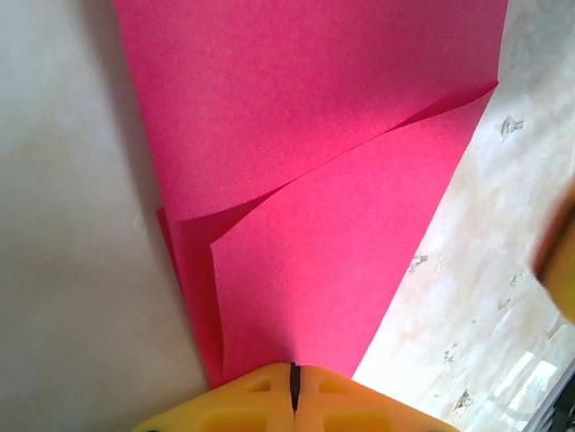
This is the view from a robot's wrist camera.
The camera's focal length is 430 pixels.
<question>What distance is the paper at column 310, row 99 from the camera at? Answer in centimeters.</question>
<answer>7.3</answer>
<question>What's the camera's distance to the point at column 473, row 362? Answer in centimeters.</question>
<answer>16.6</answer>
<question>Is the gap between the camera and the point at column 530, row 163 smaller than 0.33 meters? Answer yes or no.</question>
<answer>yes</answer>
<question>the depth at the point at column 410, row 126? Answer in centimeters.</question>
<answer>9.3</answer>
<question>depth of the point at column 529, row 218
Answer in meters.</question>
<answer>0.159</answer>
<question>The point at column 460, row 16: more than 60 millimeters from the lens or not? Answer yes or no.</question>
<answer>yes</answer>
